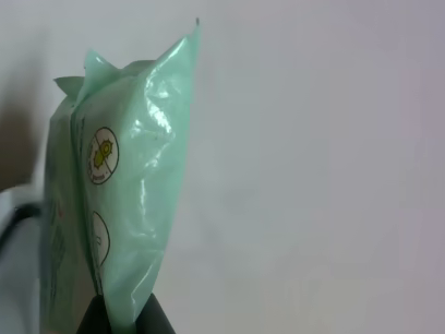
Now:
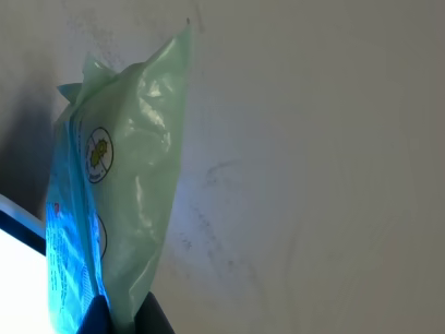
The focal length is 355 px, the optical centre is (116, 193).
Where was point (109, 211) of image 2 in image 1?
moved
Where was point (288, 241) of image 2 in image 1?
[283, 264]
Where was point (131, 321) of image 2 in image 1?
on the gripper
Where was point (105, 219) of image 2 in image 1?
moved
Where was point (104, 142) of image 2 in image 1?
moved
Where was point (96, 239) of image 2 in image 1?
moved
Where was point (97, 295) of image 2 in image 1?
on the gripper
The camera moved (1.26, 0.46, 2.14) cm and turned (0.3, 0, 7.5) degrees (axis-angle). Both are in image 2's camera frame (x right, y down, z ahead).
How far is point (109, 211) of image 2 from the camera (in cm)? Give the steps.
Same point in image 1: it moved, so can't triangulate
Depth ~ 8.2 cm
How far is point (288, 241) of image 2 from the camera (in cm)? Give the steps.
Same point in image 1: (283, 264)
Lens distortion: small
Without the rotation = (283, 264) rotated by (-0.3, 0, -7.5) degrees = (291, 243)
Parallax in x = 291 - 288 = 3 px, too small to triangulate
Depth ~ 20.6 cm
